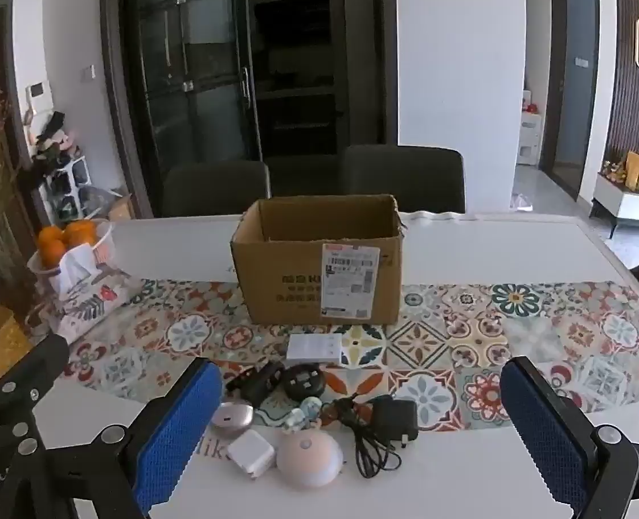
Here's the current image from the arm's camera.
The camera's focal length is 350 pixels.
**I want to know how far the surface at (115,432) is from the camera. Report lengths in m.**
0.069 m

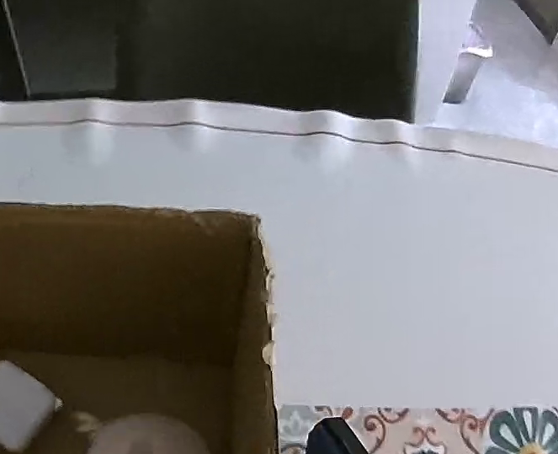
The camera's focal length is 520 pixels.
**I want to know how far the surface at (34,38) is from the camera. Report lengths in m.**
1.823 m

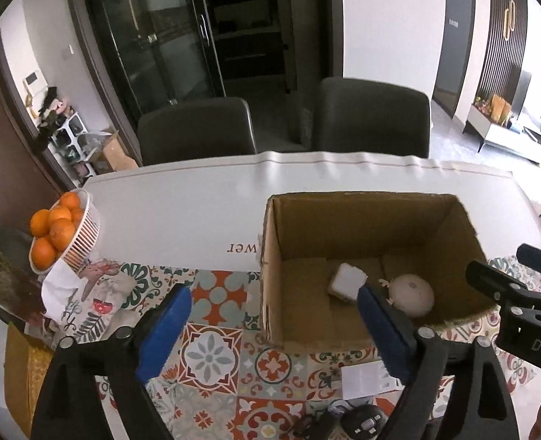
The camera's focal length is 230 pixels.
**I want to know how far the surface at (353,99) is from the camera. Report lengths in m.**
0.571 m

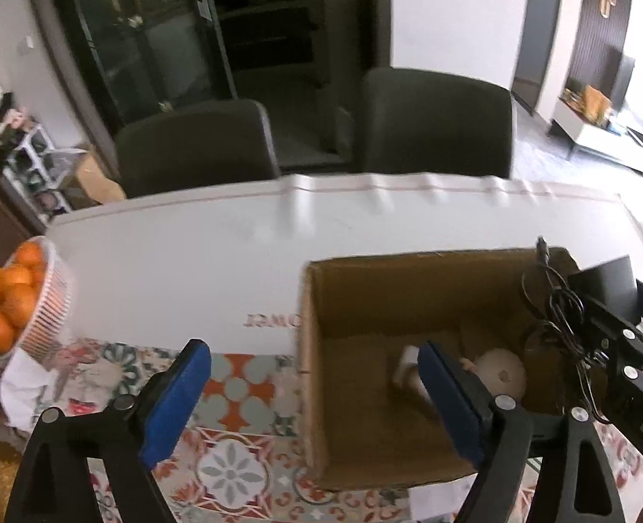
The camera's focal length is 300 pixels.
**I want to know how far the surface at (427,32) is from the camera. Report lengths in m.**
0.856 m

